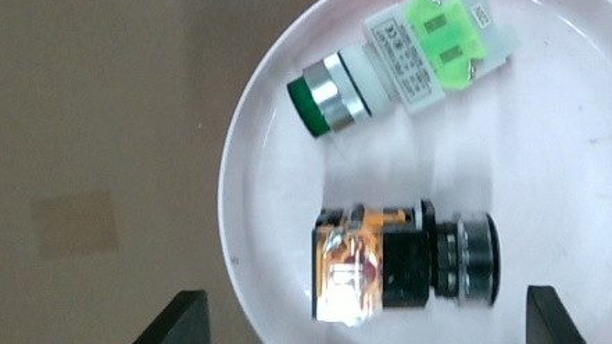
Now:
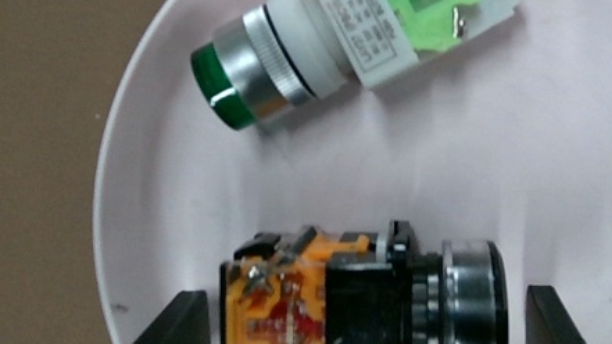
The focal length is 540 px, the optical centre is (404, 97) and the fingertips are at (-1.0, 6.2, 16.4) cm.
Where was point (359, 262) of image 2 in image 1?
[404, 228]
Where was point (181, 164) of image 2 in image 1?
[268, 159]
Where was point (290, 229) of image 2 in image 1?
[346, 205]
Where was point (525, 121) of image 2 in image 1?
[509, 130]
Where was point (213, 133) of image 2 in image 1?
[291, 138]
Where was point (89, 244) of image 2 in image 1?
[210, 217]
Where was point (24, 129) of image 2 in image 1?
[146, 135]
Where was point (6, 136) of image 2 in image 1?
[133, 140]
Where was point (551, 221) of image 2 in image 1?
[526, 198]
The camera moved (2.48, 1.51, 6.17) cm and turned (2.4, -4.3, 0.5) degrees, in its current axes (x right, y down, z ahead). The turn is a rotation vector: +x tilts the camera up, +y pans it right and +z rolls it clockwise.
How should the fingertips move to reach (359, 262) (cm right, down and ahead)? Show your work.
Match in image 1: (404, 228)
Lens distortion: small
Without the rotation = (404, 228) rotated by (-2.4, 4.3, -0.5) degrees = (446, 252)
Disparity in x = 446 - 359 = 87 px
Pixels from centre = 446 - 404 = 42 px
Depth = (focal length * move right - pixels from centre * move ahead) / disparity = (540 * 2.48 - 42 * 6.17) / 87 = (1339.2 - 259.14) / 87 = 1080.06 / 87 = 12.4 cm
Right of the camera = (x - centre x) * depth / focal length = (359 - 404) * 12.4 / 540 = -1.0 cm
Down from the camera = (y - centre y) * depth / focal length = (262 - 97) * 12.4 / 540 = 3.8 cm
From the fingertips = (right, down, depth) - fingertips = (-1.0, 3.8, 12.4) - (-1.0, 6.2, 16.4) = (0.0, -2.4, -4.0) cm
Is that point where the fingertips would close? no
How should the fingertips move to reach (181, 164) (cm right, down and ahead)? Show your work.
Match in image 1: (268, 159)
Lens distortion: small
Without the rotation = (268, 159) rotated by (-2.4, 4.3, -0.5) degrees = (310, 182)
Disparity in x = 310 - 181 = 129 px
Pixels from centre = 310 - 404 = -94 px
Depth = (focal length * move right - pixels from centre * move ahead) / disparity = (540 * 2.48 - (-94) * 6.17) / 129 = (1339.2 - (-579.98)) / 129 = 1919.18 / 129 = 14.9 cm
Right of the camera = (x - centre x) * depth / focal length = (181 - 404) * 14.9 / 540 = -6.2 cm
Down from the camera = (y - centre y) * depth / focal length = (164 - 97) * 14.9 / 540 = 1.8 cm
From the fingertips = (right, down, depth) - fingertips = (-6.2, 1.8, 14.9) - (-1.0, 6.2, 16.4) = (-5.2, -4.4, -1.5) cm
Is that point where the fingertips would close? no
